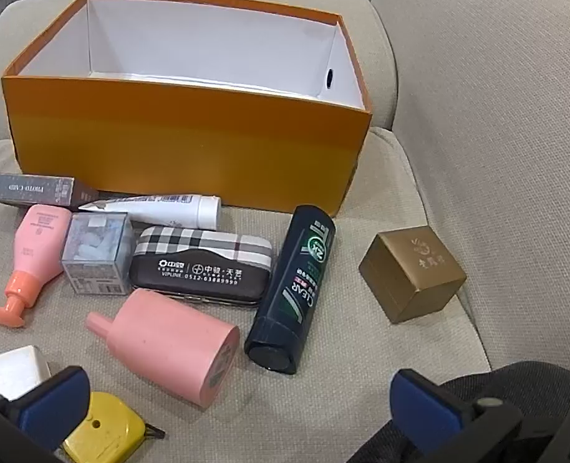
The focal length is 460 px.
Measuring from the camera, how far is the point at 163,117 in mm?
352

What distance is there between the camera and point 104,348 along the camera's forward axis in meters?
0.32

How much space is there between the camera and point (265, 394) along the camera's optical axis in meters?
0.32

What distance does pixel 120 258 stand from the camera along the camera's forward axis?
0.33 m

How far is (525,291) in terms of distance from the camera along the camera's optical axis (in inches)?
13.89

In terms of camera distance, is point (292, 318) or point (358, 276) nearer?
point (292, 318)

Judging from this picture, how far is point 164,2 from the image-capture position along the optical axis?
0.47 m

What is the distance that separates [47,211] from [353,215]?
284 mm

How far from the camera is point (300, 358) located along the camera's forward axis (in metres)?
0.32

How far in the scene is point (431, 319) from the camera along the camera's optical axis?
384 millimetres

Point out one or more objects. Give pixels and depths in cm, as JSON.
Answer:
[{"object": "yellow tape measure", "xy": [101, 435], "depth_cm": 26.2}, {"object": "gold cube", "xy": [413, 272], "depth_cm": 35.0}, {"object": "sofa backrest", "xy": [560, 153], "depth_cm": 33.4}, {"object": "plaid case", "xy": [201, 264], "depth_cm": 35.3}, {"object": "pink cylinder", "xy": [174, 342], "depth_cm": 27.5}, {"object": "open orange box", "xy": [186, 140], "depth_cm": 37.1}]

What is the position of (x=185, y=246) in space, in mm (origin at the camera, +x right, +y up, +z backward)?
(-79, -12, -362)

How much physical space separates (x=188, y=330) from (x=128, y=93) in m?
0.19

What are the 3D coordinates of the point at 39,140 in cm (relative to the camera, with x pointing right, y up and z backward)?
(-21.3, 8.4, -36.0)

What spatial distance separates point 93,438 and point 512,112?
0.44 meters

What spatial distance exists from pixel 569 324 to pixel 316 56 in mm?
404

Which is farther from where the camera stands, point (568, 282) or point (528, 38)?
point (528, 38)

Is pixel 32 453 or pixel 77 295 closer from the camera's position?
pixel 32 453
